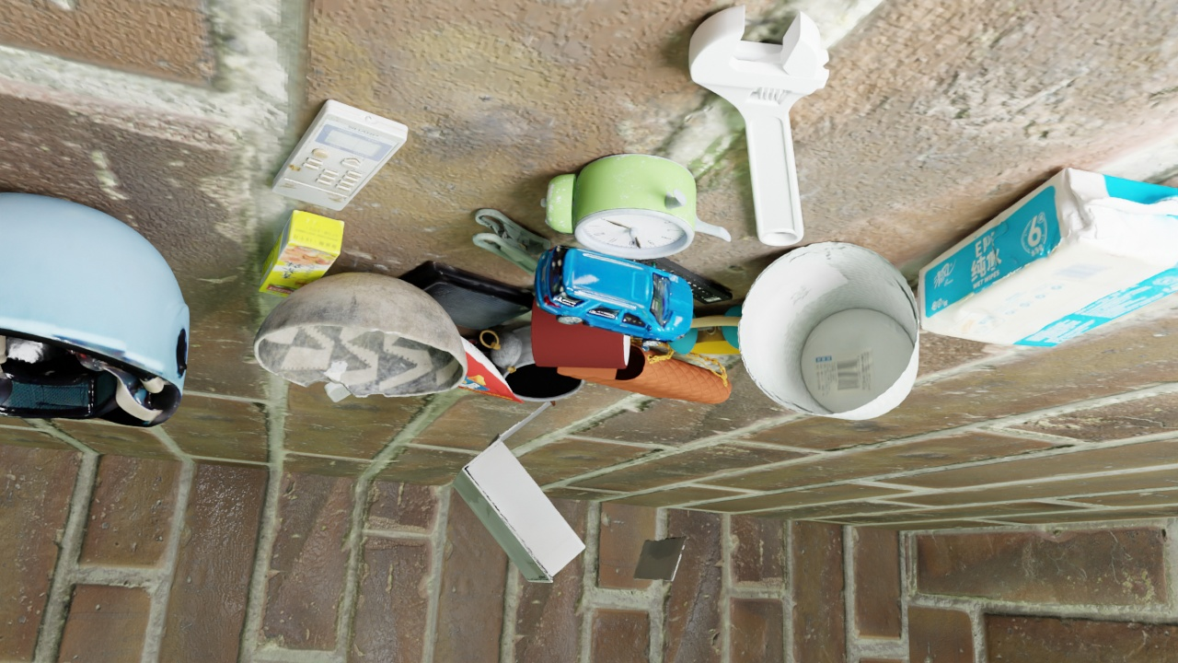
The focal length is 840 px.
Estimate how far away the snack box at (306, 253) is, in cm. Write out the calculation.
Opposite edges: (325, 216), (281, 296)
Actual size: about 7.7 cm
Apparent size = sqrt((325 - 281)^2 + (296 - 216)^2) = 91 px
Distance = focal length * actual size / apparent size = 840 * 7.7 / 91 = 71.1 cm
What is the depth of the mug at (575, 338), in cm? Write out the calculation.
Opposite edges: (530, 330), (627, 365)
Actual size: about 9.6 cm
Apparent size = sqrt((627 - 530)^2 + (365 - 330)^2) = 103 px
Distance = focal length * actual size / apparent size = 840 * 9.6 / 103 = 78.3 cm
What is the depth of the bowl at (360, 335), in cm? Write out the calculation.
Opposite edges: (255, 340), (463, 340)
Actual size: about 18.0 cm
Apparent size = 463 - 255 = 208 px
Distance = focal length * actual size / apparent size = 840 * 18.0 / 208 = 72.7 cm
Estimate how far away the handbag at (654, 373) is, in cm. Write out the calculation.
Opposite edges: (558, 367), (716, 403)
Actual size: about 17.2 cm
Apparent size = sqrt((716 - 558)^2 + (403 - 367)^2) = 162 px
Distance = focal length * actual size / apparent size = 840 * 17.2 / 162 = 89.2 cm
